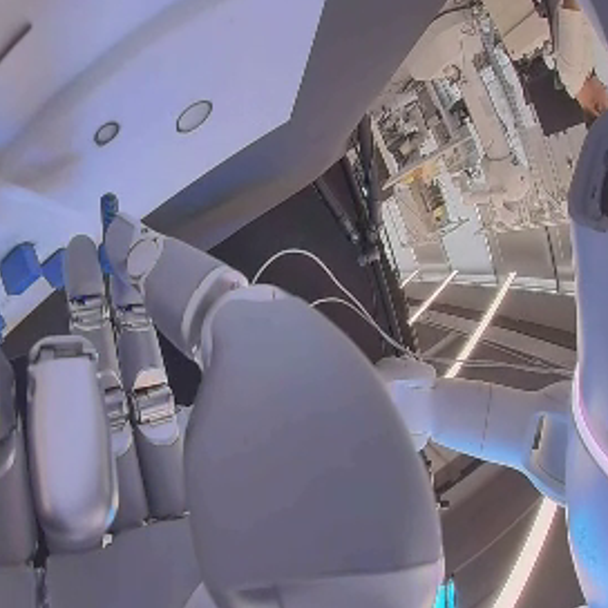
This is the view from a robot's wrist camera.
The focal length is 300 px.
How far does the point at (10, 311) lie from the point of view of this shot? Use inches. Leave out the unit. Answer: 7.0
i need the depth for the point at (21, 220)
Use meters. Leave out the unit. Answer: 0.104
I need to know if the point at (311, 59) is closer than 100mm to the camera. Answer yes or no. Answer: No
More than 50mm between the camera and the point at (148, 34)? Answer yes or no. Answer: Yes
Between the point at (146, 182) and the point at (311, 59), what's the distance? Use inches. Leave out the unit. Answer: 5.1
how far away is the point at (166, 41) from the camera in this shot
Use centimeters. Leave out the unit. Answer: 9.1
